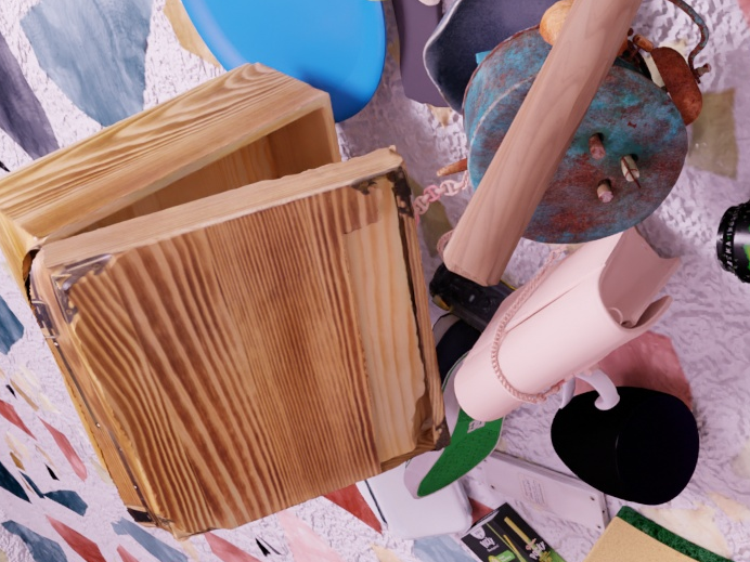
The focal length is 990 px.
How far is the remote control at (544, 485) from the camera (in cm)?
92.9
